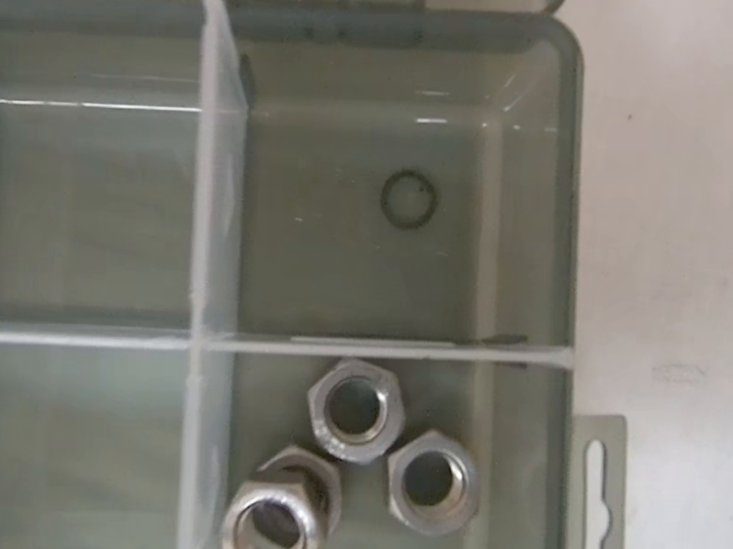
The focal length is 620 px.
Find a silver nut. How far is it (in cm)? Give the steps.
Pixel: (359, 394)
Edges: (309, 411), (403, 411)
Size in the image = 403 - 309 = 94 px
Actual size ≈ 2.4 cm
Distance from the camera = focal length × actual size / size in the image = 620 × 2.4 / 94 = 15.8 cm
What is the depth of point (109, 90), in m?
0.17
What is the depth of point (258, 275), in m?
0.17
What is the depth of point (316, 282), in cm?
16.9
